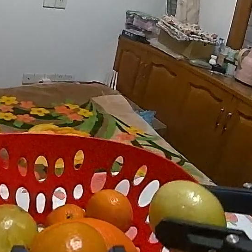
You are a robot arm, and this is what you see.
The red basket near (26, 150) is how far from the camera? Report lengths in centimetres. The depth is 28.0 cm.
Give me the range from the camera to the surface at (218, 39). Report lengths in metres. Approximately 1.873 m.
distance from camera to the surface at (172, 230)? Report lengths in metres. 0.157 m.
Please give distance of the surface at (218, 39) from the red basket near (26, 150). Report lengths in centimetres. About 188.1 cm apart.
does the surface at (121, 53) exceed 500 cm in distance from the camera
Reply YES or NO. NO
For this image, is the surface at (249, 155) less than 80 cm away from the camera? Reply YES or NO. NO
